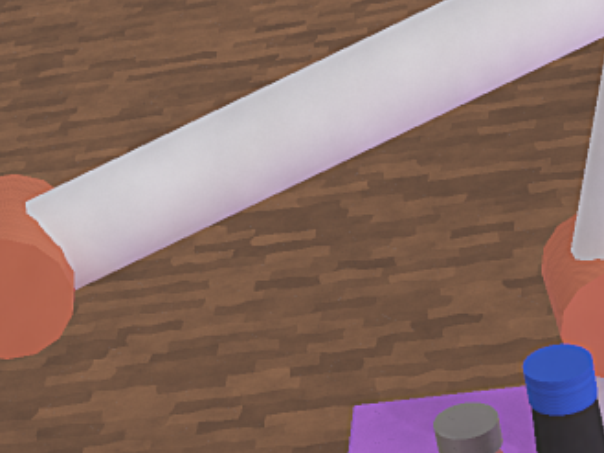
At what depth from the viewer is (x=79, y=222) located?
1113 millimetres

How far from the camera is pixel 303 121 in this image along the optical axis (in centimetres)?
111.1

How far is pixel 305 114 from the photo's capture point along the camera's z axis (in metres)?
1.11

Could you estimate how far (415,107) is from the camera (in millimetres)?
1117

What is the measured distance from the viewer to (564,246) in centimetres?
122.3

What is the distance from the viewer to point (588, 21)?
1.11m

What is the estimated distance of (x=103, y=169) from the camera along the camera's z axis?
1.13 m

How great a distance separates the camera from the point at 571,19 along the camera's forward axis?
1111 mm
